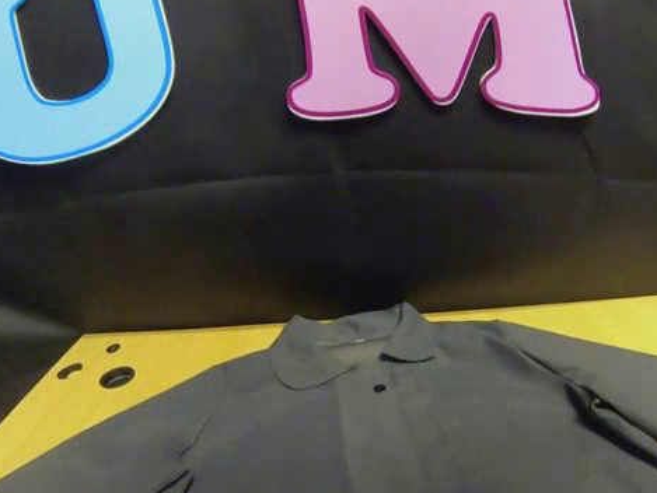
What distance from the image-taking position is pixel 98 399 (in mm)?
482

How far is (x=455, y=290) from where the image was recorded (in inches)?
23.52

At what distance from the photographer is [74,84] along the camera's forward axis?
0.438 metres

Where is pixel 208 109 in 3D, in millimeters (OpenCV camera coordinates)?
(-126, -176, 466)

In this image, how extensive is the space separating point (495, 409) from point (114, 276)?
525mm

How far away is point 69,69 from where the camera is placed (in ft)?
1.409

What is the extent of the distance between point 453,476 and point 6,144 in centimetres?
65.1

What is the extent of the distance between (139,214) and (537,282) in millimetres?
541

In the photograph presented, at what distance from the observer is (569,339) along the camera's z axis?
0.507 meters

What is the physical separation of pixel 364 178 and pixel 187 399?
1.169ft

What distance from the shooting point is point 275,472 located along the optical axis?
13.95 inches

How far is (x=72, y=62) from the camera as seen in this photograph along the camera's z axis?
0.427m

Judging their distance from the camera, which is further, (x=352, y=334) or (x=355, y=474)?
(x=352, y=334)

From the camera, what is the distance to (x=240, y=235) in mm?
553

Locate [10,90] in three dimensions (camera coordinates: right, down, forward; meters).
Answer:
(-0.376, -0.247, 0.428)

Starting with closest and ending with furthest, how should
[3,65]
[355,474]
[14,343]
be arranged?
1. [355,474]
2. [3,65]
3. [14,343]

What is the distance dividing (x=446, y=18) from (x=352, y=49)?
0.110 m

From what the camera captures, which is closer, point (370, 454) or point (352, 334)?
point (370, 454)

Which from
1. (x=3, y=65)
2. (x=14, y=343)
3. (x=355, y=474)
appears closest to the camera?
(x=355, y=474)

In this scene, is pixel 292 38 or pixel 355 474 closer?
pixel 355 474

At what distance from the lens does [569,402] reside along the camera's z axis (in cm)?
39.2

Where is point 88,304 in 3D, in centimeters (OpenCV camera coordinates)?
(-36.2, 9.0, 60.5)

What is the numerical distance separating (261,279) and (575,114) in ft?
1.516
